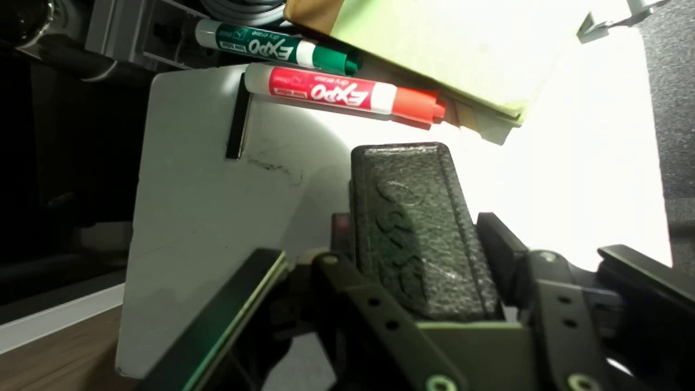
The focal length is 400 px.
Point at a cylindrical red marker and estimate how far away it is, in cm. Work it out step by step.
Pixel: (358, 94)
Endpoints: (245, 77), (445, 109)
Apparent size = sqrt((445 - 245)**2 + (109 - 77)**2) = 203 px
True size ~ 12.3 cm
Depth = focal length * true size / apparent size = 400 * 12.3 / 203 = 24.2 cm
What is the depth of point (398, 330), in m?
0.084
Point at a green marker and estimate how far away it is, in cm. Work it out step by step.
Pixel: (254, 42)
Endpoints: (275, 60), (280, 33)
Apparent size = sqrt((280 - 275)**2 + (60 - 33)**2) = 27 px
True size ~ 1.6 cm
Depth = focal length * true size / apparent size = 400 * 1.6 / 27 = 23.7 cm
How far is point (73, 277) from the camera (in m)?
1.185
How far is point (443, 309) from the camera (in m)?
0.138
